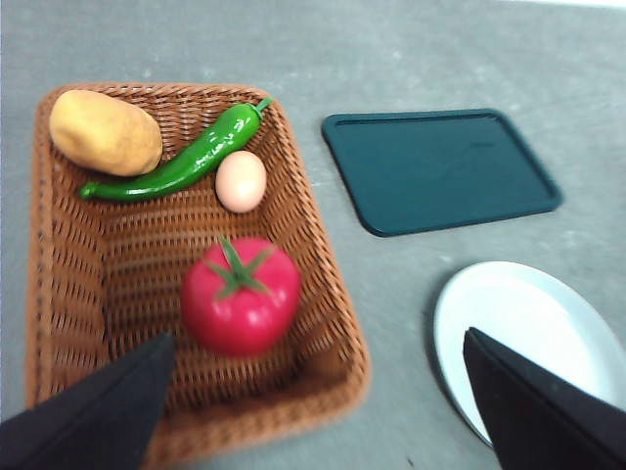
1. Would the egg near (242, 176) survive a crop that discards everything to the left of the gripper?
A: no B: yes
A
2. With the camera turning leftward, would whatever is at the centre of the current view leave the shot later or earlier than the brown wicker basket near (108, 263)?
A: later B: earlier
B
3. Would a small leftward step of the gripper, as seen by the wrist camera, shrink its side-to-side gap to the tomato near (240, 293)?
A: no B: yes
B
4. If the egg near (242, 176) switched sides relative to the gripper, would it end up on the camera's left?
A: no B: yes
A
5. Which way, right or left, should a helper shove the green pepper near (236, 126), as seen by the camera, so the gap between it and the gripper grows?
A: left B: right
A
